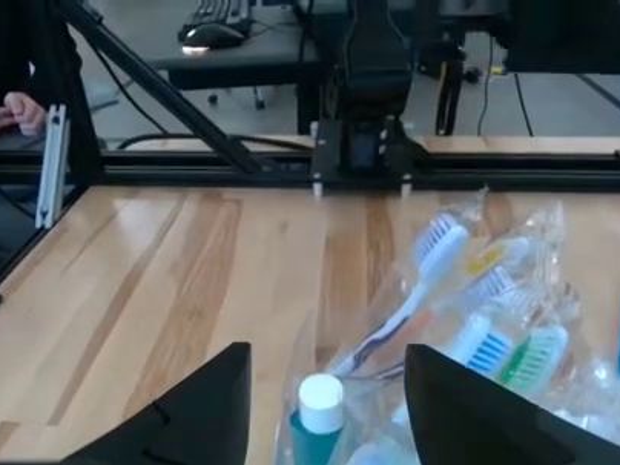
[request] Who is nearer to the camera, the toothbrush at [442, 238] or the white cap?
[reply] the toothbrush
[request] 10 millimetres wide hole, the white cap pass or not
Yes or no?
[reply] no
